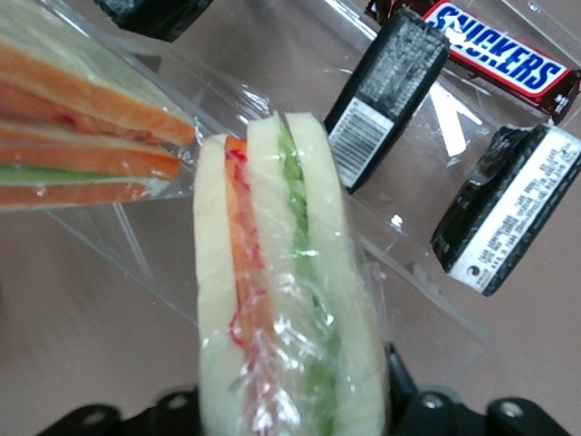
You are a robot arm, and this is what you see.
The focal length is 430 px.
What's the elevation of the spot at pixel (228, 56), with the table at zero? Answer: Its height is 0.0 inches.
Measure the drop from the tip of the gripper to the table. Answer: The tips are 6.9 inches up.
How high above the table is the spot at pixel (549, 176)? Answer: Its height is 5.5 inches.
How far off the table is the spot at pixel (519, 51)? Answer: It's 1.9 inches up.
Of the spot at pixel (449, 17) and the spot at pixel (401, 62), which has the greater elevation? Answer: It's the spot at pixel (401, 62).
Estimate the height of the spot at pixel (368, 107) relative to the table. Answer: It's 5.5 inches up.
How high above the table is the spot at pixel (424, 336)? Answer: It's 0.0 inches up.
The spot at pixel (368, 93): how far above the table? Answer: Its height is 5.5 inches.
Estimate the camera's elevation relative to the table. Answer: The camera is at 12.5 inches.
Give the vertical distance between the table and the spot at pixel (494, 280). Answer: Its height is 5.5 inches.
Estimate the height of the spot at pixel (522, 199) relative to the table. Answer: It's 5.5 inches up.
